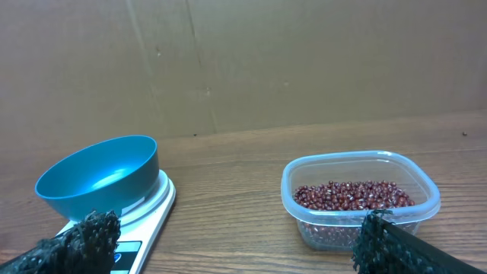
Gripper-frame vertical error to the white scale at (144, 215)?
0.182m down
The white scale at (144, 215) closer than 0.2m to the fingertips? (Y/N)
N
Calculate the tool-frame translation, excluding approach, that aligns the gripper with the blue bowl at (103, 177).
0.242m left; 0.173m down
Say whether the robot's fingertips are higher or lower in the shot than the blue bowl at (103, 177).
lower
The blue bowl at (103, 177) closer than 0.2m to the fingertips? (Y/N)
N
